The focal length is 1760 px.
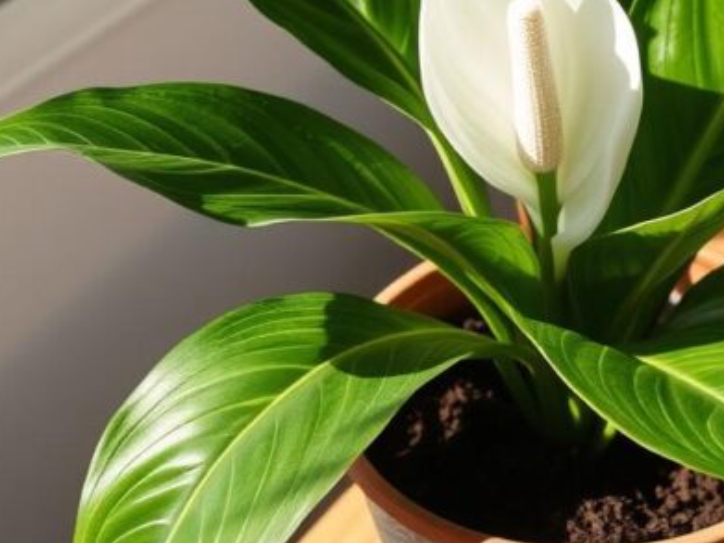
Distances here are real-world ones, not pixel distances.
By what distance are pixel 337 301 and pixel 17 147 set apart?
0.46 feet

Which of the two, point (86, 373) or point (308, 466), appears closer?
point (308, 466)

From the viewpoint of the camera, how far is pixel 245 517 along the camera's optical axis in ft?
1.84

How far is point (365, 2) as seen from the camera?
671mm

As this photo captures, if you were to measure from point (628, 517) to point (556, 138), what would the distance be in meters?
0.16

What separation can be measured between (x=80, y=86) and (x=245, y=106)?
370 millimetres

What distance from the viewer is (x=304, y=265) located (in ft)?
4.12

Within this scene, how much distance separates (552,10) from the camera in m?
0.57

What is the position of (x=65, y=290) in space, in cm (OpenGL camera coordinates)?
(-17, -1, -104)

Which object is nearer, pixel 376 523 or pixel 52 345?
pixel 376 523

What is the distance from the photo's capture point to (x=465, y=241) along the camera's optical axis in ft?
1.97

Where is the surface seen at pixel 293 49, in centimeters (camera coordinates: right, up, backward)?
(-5, 15, -118)

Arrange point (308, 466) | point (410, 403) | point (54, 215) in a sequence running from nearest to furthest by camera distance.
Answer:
1. point (308, 466)
2. point (410, 403)
3. point (54, 215)

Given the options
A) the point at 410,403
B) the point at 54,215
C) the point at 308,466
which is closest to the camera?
the point at 308,466

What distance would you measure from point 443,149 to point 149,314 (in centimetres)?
45

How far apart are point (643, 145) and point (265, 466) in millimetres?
202

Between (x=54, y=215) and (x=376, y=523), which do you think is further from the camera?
(x=54, y=215)

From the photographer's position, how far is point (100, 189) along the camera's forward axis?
104cm

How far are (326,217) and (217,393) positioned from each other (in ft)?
0.24

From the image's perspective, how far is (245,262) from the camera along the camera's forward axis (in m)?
1.19

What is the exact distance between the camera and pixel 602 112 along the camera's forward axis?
1.94 ft

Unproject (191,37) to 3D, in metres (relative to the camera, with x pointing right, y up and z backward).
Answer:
(-0.10, 0.14, -1.08)

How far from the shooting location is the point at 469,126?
23.6 inches
